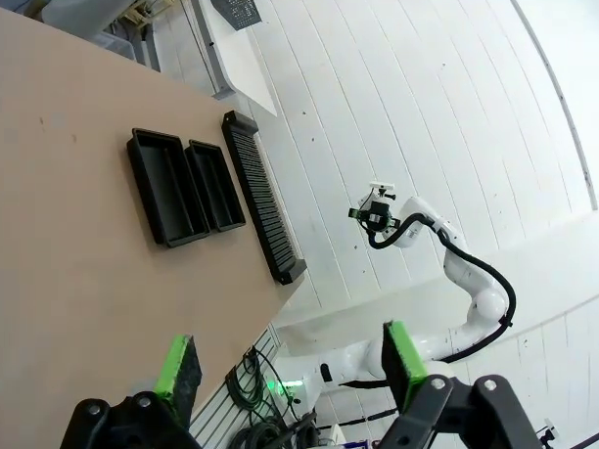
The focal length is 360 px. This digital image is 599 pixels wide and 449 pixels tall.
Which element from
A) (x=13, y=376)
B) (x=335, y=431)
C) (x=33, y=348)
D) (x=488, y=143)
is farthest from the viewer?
(x=488, y=143)

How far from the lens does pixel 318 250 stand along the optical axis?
213.3 cm

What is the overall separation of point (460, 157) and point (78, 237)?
1951 mm

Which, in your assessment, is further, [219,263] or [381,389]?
[381,389]

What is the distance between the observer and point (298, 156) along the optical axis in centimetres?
213.0

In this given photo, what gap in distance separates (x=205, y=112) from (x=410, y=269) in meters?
1.56

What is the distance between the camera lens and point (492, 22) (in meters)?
1.71

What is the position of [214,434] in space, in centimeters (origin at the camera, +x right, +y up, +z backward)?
(-18.4, -45.5, -65.8)

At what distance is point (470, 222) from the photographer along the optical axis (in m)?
1.87

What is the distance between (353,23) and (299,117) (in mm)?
711

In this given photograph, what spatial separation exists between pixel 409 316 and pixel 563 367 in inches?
45.54

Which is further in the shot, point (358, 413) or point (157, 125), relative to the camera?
point (358, 413)

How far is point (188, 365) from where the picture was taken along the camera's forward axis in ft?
0.41

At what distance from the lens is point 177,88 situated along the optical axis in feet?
2.36

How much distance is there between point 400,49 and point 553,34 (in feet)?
3.46

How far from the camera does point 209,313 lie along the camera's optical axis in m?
0.58

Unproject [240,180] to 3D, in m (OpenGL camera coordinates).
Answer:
(-0.153, 0.114, -0.901)

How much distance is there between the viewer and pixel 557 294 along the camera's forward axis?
168.1 cm

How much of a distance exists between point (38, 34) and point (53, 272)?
0.33m

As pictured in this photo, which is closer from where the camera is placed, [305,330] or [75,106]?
[75,106]

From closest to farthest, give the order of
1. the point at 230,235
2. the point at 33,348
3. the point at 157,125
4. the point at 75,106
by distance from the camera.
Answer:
the point at 33,348 < the point at 75,106 < the point at 157,125 < the point at 230,235

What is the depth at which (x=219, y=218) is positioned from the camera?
2.352 feet

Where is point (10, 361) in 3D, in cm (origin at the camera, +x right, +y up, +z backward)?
(-25.6, -12.1, -22.0)
